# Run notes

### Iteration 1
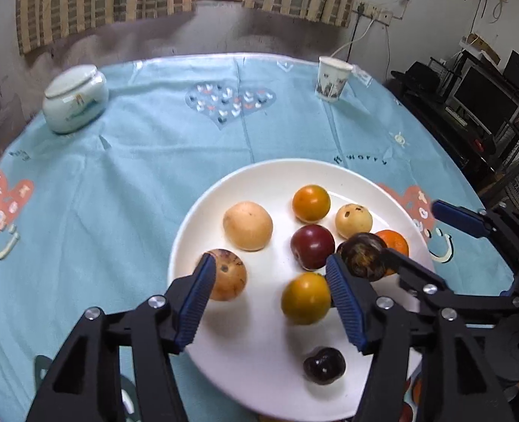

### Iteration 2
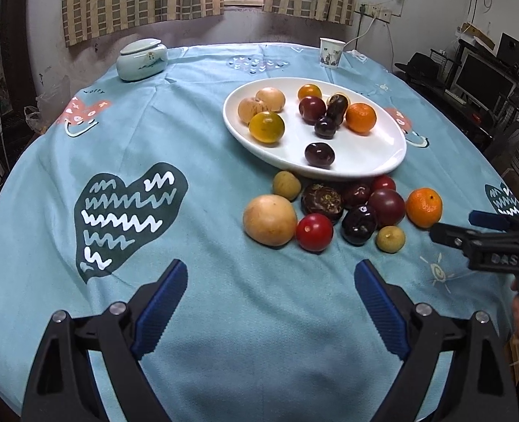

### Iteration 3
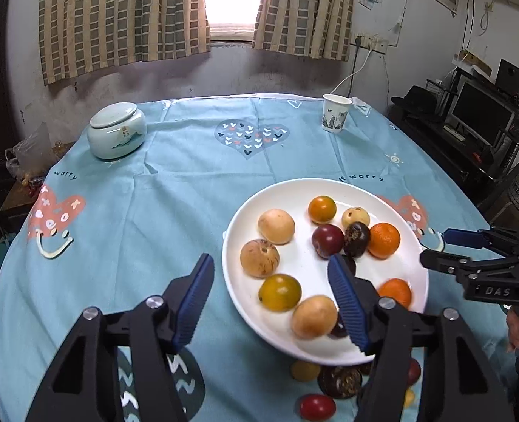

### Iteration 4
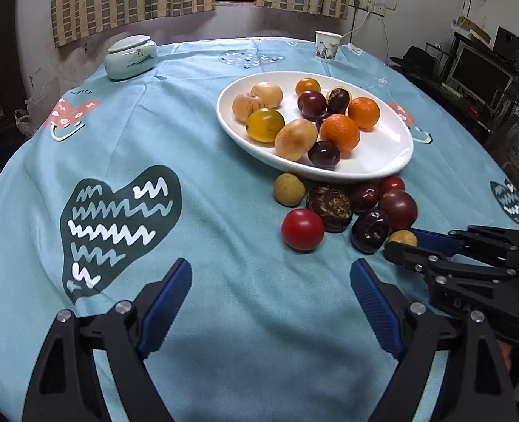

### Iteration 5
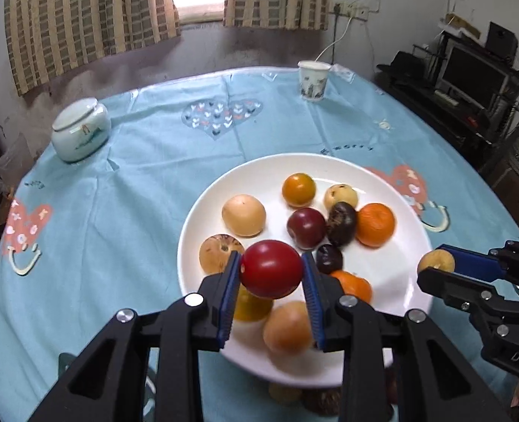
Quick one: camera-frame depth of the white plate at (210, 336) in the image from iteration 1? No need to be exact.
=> Around 6 inches.
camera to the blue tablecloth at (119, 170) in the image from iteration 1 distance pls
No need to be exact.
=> Around 10 inches.
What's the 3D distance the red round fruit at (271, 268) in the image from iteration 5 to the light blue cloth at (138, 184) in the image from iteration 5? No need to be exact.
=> Around 11 inches.
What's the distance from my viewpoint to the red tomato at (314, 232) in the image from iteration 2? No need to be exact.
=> Around 7 inches.
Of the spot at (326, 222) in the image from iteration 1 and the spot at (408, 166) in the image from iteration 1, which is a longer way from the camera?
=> The spot at (408, 166) in the image from iteration 1.
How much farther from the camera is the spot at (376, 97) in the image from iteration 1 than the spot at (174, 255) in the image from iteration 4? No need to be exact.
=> 12 inches.
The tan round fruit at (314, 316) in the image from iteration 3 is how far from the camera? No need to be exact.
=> Around 7 inches.
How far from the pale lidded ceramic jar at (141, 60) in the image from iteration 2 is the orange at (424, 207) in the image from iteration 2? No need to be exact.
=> Around 23 inches.
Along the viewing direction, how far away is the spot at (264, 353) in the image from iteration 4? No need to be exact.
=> Around 5 inches.
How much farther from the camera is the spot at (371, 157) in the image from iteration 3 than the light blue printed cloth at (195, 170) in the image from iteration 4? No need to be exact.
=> 9 inches.
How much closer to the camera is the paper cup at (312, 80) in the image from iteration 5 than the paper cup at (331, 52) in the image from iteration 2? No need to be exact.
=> 3 inches.
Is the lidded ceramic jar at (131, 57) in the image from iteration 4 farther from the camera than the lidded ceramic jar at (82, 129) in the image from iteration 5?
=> Yes.
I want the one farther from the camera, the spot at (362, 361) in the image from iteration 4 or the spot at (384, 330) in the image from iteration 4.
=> The spot at (362, 361) in the image from iteration 4.
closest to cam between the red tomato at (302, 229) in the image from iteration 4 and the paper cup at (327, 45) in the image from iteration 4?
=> The red tomato.
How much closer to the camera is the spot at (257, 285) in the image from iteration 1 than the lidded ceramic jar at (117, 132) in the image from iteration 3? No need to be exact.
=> 7 inches.
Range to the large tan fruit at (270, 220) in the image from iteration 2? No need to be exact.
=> Around 7 inches.
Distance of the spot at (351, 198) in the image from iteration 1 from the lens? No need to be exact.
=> Around 10 inches.
